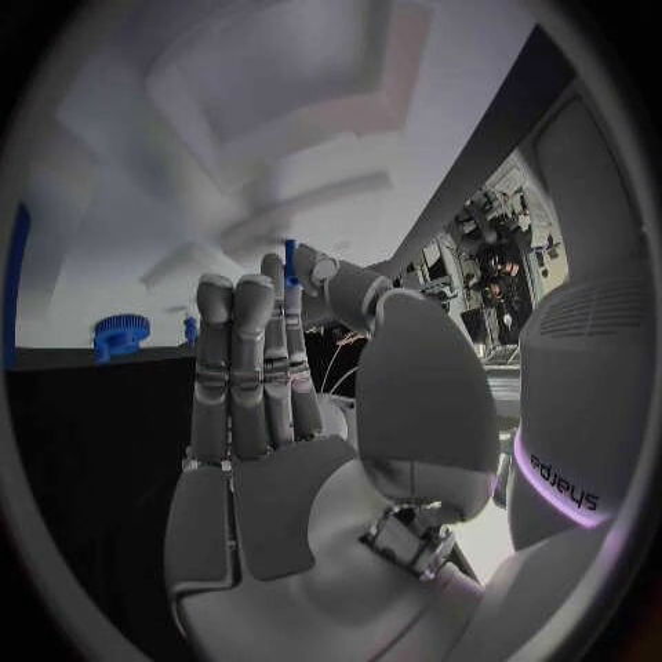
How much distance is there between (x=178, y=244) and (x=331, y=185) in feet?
0.308

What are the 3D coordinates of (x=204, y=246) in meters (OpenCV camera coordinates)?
(-0.076, -0.042, 0.098)

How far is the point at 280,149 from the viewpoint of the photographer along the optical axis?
6.3 centimetres

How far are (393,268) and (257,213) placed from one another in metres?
0.285

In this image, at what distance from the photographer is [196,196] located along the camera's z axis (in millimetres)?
66

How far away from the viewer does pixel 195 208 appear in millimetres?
71

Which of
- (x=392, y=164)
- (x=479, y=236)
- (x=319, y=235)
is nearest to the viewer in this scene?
(x=392, y=164)

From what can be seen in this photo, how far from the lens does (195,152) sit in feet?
0.154

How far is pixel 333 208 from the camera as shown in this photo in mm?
110

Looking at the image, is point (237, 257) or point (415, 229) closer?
point (237, 257)

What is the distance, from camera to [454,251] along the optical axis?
2389 millimetres

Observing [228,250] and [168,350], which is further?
[168,350]

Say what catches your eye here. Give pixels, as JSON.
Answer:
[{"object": "small blue peg", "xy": [291, 258]}]

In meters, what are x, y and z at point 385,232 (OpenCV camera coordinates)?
(0.060, -0.078, 0.171)

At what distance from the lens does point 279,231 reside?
11.2cm

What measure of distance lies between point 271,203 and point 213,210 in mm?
31

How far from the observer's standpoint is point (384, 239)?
0.185 m

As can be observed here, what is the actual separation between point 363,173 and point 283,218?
0.168 ft
